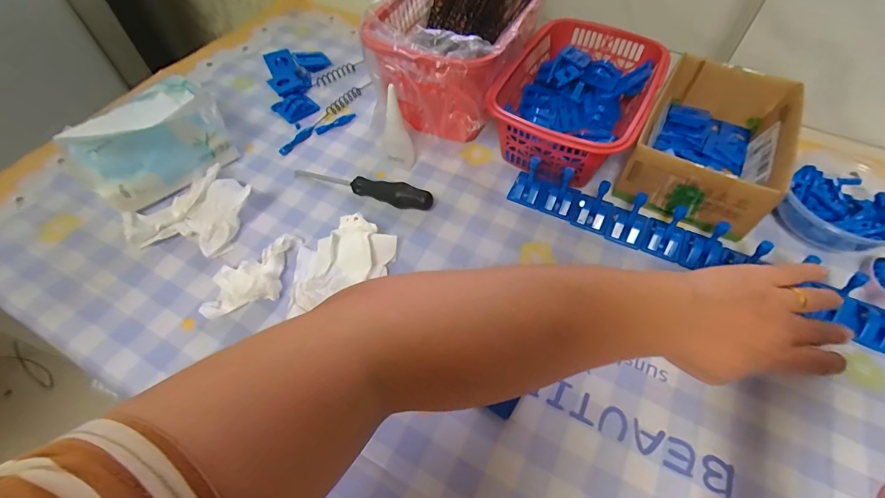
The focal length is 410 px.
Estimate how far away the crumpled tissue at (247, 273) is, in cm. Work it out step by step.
Edge pixels: (199, 311), (301, 241)
Real size parallel to the image plane ≈ 10.9 cm
Size in pixels = √((301 − 199)² + (311 − 241)²) = 124 px
Depth = focal length × real size / size in pixels = 410 × 10.9 / 124 = 36.0 cm
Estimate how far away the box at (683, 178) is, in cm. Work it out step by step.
Edge pixels: (744, 69), (687, 223)
Real size parallel to the image plane ≈ 17.0 cm
Size in pixels = √((744 − 687)² + (223 − 69)²) = 164 px
Depth = focal length × real size / size in pixels = 410 × 17.0 / 164 = 42.5 cm
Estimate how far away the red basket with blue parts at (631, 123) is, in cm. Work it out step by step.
Edge pixels: (611, 26), (543, 173)
Real size parallel to the image plane ≈ 18.3 cm
Size in pixels = √((611 − 543)² + (173 − 26)²) = 162 px
Depth = focal length × real size / size in pixels = 410 × 18.3 / 162 = 46.3 cm
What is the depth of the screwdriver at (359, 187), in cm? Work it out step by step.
Edge pixels: (298, 170), (426, 210)
Real size parallel to the image plane ≈ 14.2 cm
Size in pixels = √((426 − 298)² + (210 − 170)²) = 134 px
Depth = focal length × real size / size in pixels = 410 × 14.2 / 134 = 43.4 cm
